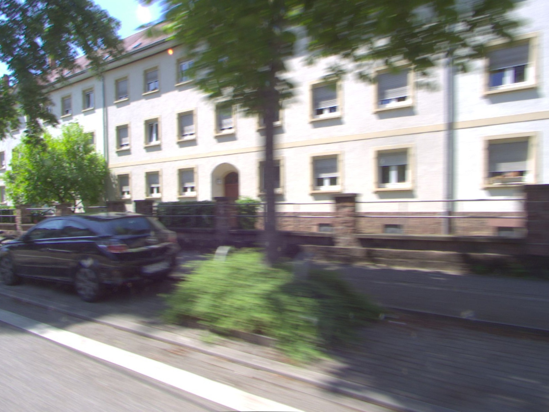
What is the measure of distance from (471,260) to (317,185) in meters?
8.91

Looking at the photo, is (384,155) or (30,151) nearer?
(384,155)

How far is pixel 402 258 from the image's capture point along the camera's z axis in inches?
289

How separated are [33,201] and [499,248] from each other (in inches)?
877

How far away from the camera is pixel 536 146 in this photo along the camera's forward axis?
11.2 m

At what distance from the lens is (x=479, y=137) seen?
39.2ft

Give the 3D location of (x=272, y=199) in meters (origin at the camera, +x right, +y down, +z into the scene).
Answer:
(-0.03, -0.09, 4.54)

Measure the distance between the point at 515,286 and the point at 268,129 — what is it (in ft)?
15.9

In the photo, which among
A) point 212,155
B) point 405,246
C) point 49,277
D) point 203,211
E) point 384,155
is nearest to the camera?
point 49,277

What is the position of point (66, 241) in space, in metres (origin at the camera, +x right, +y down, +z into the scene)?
(-3.57, 0.59, 5.58)

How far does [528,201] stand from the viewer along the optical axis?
6404 millimetres

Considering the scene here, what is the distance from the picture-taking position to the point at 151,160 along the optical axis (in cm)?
1981

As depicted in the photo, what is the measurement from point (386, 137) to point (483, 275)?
780 cm

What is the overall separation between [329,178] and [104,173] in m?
15.0

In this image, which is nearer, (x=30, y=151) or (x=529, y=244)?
(x=529, y=244)

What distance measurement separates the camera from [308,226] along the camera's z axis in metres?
15.0

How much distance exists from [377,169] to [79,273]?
11.3 meters

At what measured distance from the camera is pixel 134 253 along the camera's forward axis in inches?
216

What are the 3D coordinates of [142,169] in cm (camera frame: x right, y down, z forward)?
(-808, -214, 2024)

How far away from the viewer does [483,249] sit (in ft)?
22.1

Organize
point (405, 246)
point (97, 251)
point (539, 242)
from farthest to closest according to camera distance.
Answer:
1. point (405, 246)
2. point (539, 242)
3. point (97, 251)

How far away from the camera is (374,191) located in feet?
44.5

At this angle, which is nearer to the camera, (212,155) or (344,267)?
(344,267)
